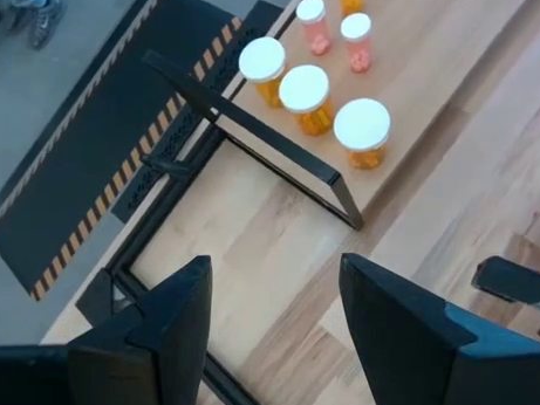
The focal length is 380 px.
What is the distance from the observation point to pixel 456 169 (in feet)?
1.313

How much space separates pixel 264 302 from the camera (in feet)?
1.381

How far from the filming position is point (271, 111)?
42.0 cm

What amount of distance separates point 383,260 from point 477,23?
0.815 feet

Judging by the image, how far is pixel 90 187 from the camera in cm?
158.1

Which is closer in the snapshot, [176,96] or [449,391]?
[449,391]

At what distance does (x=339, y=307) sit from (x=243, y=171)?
0.193 m

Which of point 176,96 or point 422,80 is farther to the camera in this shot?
point 176,96

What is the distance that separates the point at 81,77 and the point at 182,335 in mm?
2024

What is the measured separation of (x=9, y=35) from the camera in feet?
6.629

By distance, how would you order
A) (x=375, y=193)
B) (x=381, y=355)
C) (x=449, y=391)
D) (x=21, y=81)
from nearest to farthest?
(x=449, y=391) → (x=381, y=355) → (x=375, y=193) → (x=21, y=81)

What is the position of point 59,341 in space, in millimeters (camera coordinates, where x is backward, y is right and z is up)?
(-481, -282, -186)

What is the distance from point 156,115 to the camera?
61.48 inches

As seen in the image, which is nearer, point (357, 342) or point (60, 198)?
point (357, 342)

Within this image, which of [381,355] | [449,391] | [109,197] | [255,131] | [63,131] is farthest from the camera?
[63,131]

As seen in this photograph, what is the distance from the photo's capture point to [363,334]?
9.1cm

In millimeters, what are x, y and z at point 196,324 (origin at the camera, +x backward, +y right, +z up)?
(-82, -16, -27)

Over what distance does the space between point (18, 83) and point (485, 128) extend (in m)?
2.235

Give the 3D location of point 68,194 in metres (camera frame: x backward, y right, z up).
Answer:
(-1.611, -0.894, 0.034)

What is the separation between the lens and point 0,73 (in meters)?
1.968

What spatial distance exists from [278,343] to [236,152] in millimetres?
231

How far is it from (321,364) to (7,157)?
79.01 inches

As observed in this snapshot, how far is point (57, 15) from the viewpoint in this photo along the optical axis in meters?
1.939
